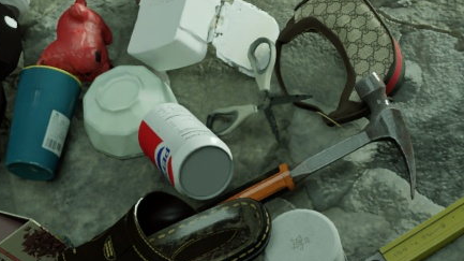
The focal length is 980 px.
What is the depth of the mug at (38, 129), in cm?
117.0
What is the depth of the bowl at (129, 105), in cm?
116.2
